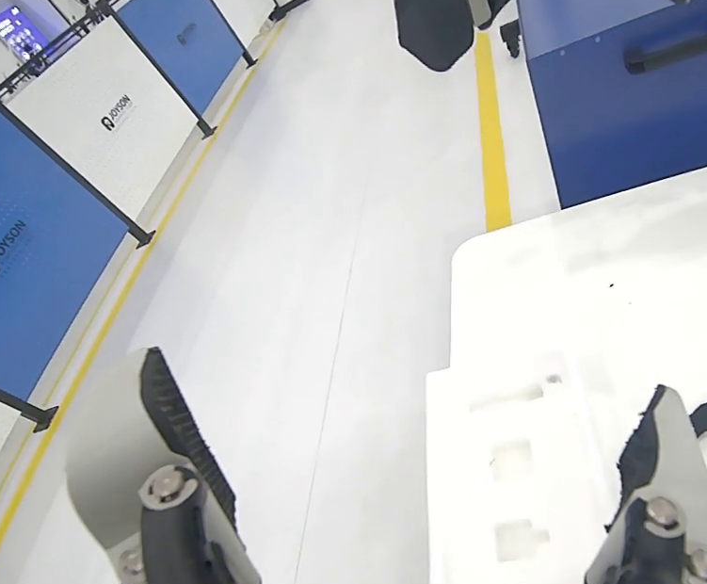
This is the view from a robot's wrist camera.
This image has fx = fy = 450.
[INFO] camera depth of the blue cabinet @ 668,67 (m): 0.631
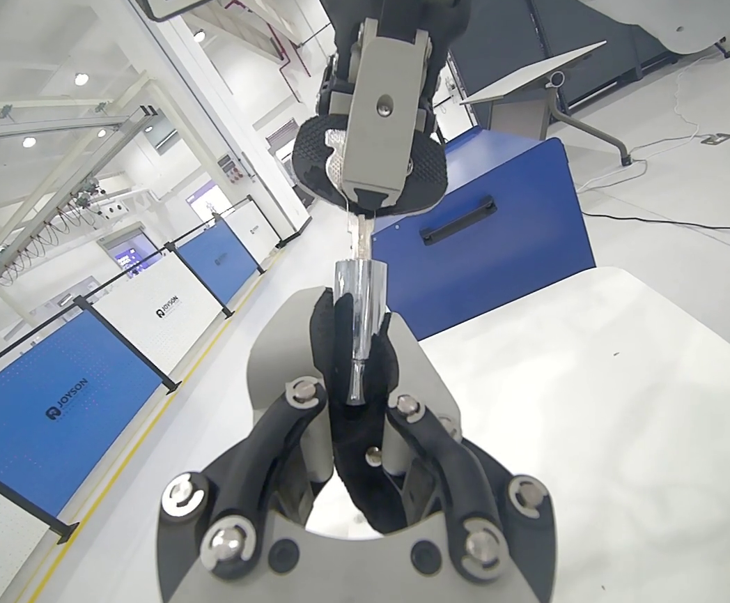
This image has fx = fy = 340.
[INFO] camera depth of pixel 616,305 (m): 0.478
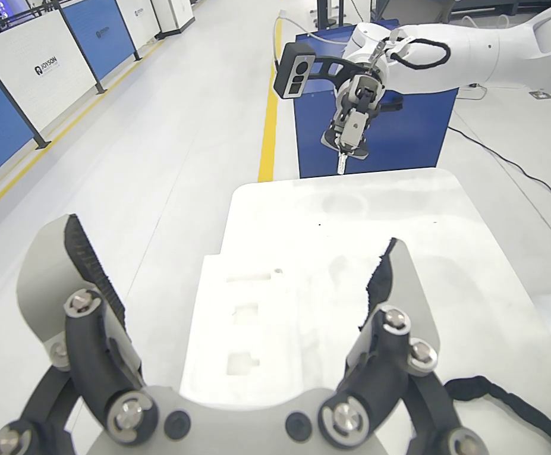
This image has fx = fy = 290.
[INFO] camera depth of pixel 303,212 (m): 0.756
